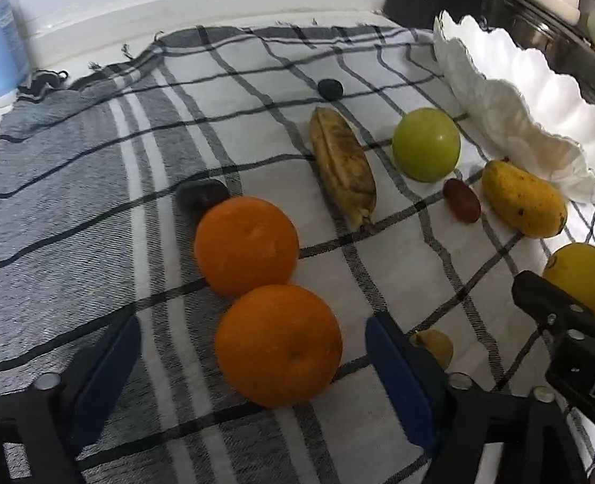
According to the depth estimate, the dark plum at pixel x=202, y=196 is 154 millimeters from the camera.
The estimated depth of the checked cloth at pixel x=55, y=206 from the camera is 159 millimeters.
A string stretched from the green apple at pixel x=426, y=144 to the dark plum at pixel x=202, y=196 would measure 138 millimeters.
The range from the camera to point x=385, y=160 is 218 millimeters.
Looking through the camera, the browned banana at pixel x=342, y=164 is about 175 millimeters away.
